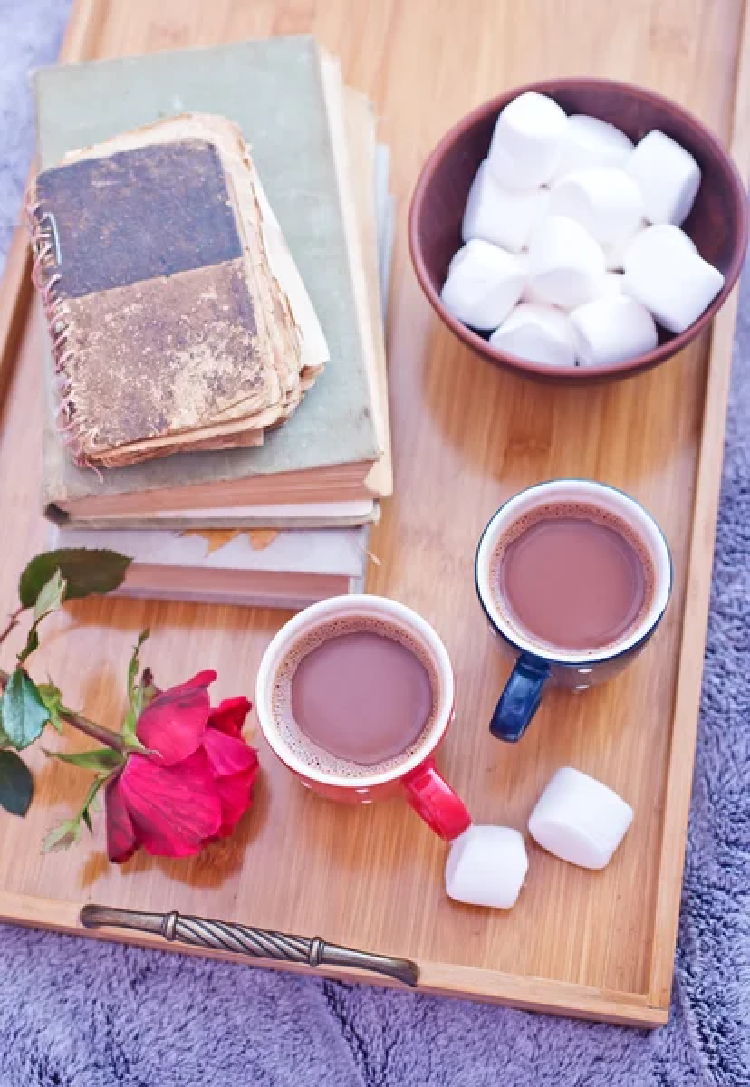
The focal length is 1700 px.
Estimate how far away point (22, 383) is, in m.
0.790
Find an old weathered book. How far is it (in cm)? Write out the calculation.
Location: (316, 249)
Endpoints: (221, 49), (272, 520)
Size in pixels = sqrt((272 - 221)**2 + (520 - 49)**2) = 474 px
Actual size ~ 20.9 cm
Distance from the camera = focal length * actual size / size in pixels = 1700 * 20.9 / 474 = 75.0 cm
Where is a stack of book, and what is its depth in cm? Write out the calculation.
Location: (216, 319)
Endpoints: (200, 53), (238, 602)
Size in pixels = sqrt((238 - 200)**2 + (602 - 53)**2) = 550 px
Actual size ~ 23.7 cm
Distance from the camera = focal length * actual size / size in pixels = 1700 * 23.7 / 550 = 73.3 cm
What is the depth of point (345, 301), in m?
0.743
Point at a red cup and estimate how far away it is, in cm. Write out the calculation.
Location: (397, 774)
Endpoints: (307, 609), (446, 839)
Size in pixels = sqrt((446 - 307)**2 + (839 - 609)**2) = 269 px
Actual size ~ 10.7 cm
Distance from the camera = focal length * actual size / size in pixels = 1700 * 10.7 / 269 = 67.6 cm
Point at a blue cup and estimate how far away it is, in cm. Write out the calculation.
Location: (560, 658)
Endpoints: (515, 741), (605, 484)
Size in pixels = sqrt((605 - 515)**2 + (741 - 484)**2) = 272 px
Actual size ~ 10.9 cm
Distance from the camera = focal length * actual size / size in pixels = 1700 * 10.9 / 272 = 68.1 cm
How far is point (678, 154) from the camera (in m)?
0.738
